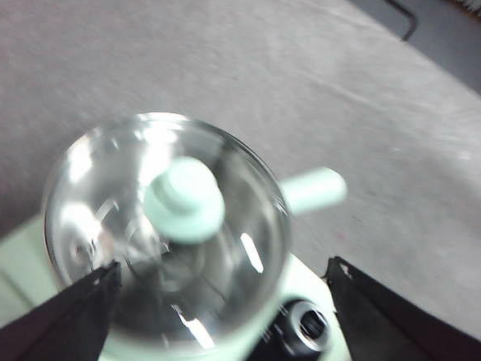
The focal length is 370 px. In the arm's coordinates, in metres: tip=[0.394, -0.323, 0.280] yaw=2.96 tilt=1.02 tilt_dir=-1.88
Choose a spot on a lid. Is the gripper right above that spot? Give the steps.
Lid: pixel (90, 217)
Where the gripper would land: (185, 350)
Error right in the picture ≈ -0.066 m
Error up in the picture ≈ 0.073 m
Picture right, in the arm's axes = (cos(yaw), sin(yaw)) = (cos(2.96), sin(2.96)) = (-0.984, 0.181)
Picture up, in the arm's axes = (-sin(yaw), cos(yaw)) = (-0.181, -0.984)
Move = error right × picture right + error up × picture up = -0.066 × (-0.984, 0.181) + 0.073 × (-0.181, -0.984) = (0.052, -0.084) m
Target = tip + move = (0.394, -0.323) + (0.052, -0.084) = (0.446, -0.407) m
Length of the move = √(0.052² + (-0.084)²) = 0.099 m
Lined up (within 0.02 m)? 0.099 ≥ 0.02, so no
